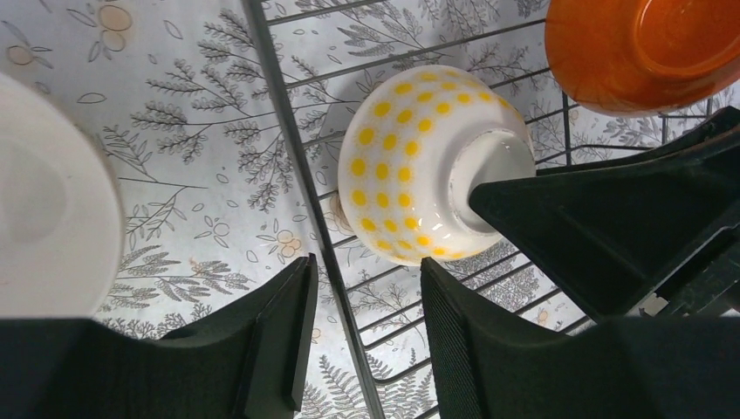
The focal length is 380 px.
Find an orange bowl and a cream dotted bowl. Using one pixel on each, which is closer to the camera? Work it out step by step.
Orange bowl: at (643, 54), depth: about 19.0 cm
Cream dotted bowl: at (438, 140), depth: about 17.0 cm
Depths: 17.0 < 19.0
Closer to the camera: cream dotted bowl
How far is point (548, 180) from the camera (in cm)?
16.0
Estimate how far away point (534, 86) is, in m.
0.276
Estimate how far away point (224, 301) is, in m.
0.225
